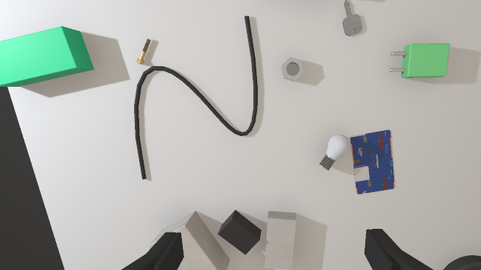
Of the box located at (x=198, y=254) and the key located at (x=351, y=21), which do my fingertips lie closer to?
The box
Please tell me the depth of the nut located at (x=299, y=65) as seen from the camera.
About 33.7 centimeters
In the wrist camera image, what side-to-side and up-down translation aligns the tool tip with the nut located at (x=299, y=65)?
3.1 centimeters to the right; 11.1 centimeters up
For alignment with the surface at (x=423, y=103), what lateral step should the arm take?
19.5 centimeters to the right
Please report the left/right offset of the bulb located at (x=335, y=150) from the gripper.
7.8 centimeters to the right
What's the lateral misalignment of the card located at (x=373, y=162) relative to the jaws?
13.7 centimeters to the right
State the distance between the gripper fingertips and the block located at (x=280, y=240).
About 24.2 centimeters
